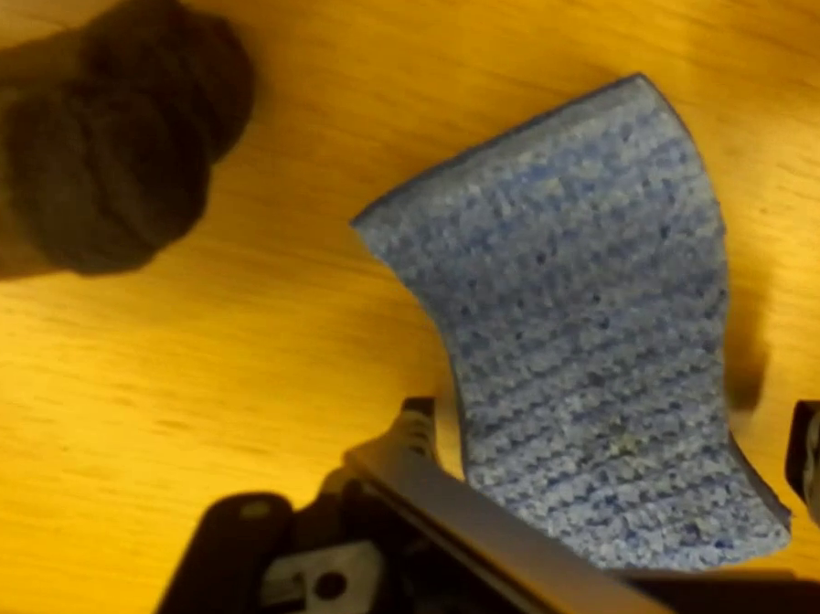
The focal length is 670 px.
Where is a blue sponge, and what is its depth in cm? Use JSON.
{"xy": [586, 306], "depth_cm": 13.7}
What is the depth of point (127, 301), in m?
0.149
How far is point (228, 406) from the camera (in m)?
0.161
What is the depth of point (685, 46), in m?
0.134
